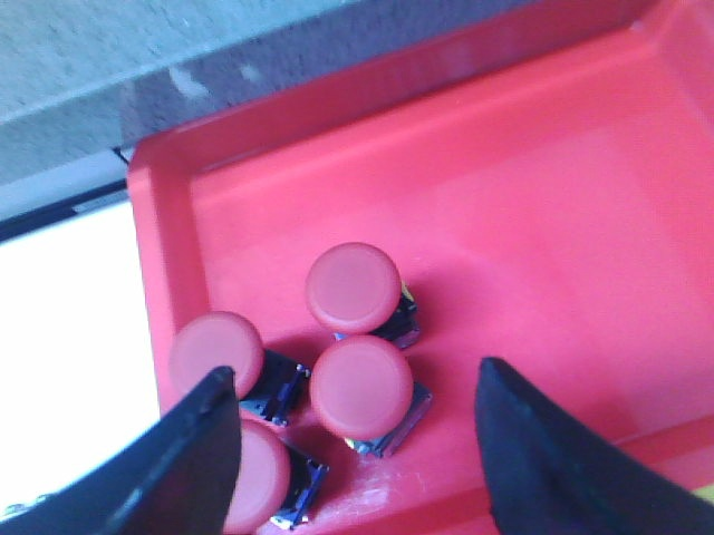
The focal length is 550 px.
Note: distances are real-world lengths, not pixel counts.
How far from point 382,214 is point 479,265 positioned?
0.06 m

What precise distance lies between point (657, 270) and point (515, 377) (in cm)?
20.7

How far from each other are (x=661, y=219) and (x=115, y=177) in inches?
12.14

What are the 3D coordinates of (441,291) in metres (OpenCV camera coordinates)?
(0.046, 0.019, 0.287)

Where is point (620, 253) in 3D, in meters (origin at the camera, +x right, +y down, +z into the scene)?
(0.134, -0.001, 0.278)

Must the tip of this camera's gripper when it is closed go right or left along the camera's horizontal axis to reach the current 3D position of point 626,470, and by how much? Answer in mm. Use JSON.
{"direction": "right", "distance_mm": 33}

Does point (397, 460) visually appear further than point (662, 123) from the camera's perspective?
No

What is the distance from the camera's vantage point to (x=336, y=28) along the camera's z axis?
254 mm

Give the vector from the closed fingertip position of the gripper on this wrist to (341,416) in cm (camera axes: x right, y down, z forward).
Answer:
(-0.7, 2.6, 8.1)

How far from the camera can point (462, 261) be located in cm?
29.1

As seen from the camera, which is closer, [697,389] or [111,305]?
[697,389]

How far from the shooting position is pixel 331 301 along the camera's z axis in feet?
0.70

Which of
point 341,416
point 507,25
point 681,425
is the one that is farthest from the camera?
point 507,25

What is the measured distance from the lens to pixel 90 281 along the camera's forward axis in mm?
330

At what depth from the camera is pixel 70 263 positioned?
33.7 centimetres

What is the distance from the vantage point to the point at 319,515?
256 mm

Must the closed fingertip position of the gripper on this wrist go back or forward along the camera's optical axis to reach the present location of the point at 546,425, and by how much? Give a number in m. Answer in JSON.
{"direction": "back", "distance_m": 0.031}

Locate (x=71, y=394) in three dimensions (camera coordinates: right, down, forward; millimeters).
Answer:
(-154, 76, 304)

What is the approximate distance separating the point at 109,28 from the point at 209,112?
0.06m

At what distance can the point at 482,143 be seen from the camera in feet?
1.03

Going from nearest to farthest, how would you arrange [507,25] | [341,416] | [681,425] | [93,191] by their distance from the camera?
[341,416], [681,425], [507,25], [93,191]

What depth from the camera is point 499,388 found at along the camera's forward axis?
0.10 meters

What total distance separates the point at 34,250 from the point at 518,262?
290 mm

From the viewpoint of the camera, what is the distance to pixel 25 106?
254mm

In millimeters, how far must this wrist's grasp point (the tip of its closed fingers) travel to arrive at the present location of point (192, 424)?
41

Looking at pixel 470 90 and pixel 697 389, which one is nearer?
pixel 697 389

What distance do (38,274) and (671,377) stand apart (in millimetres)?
350
